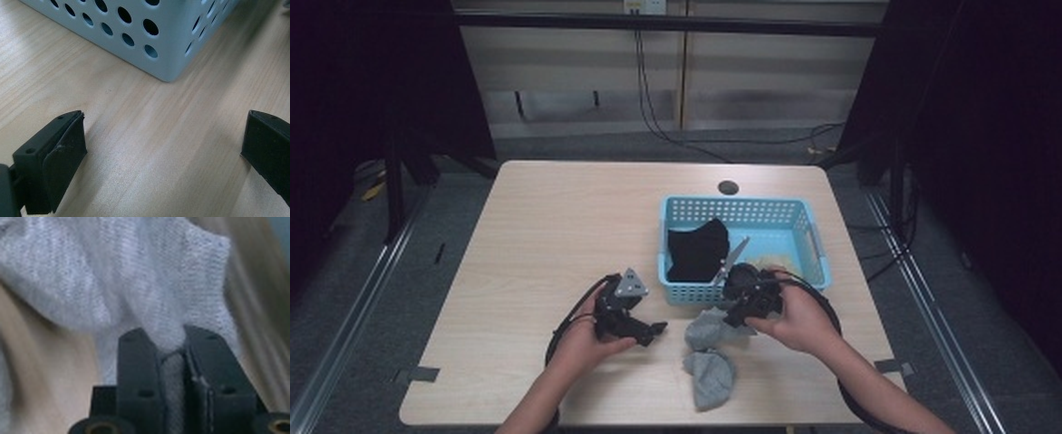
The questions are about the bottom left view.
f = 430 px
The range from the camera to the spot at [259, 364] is 155 mm.
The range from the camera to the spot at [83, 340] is 154 mm.
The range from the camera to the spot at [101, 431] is 72 mm.
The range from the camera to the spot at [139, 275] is 102 mm.
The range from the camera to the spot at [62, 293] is 124 mm.
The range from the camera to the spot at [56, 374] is 154 mm.
